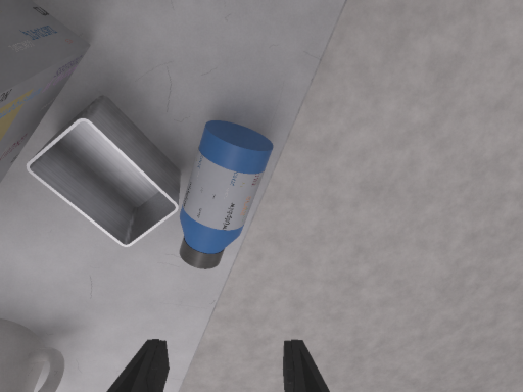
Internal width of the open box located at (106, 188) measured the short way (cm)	4.1 centimetres
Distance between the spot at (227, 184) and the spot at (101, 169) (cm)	9.0 centimetres
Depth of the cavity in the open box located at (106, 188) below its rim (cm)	4.4 centimetres
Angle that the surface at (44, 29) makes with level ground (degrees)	90°
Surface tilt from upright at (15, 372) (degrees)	1°
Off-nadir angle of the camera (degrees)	30°
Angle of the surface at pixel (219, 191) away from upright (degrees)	75°
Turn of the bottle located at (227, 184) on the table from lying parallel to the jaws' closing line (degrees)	71°
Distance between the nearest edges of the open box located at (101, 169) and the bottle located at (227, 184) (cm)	0.4 centimetres
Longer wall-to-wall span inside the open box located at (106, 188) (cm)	6.8 centimetres
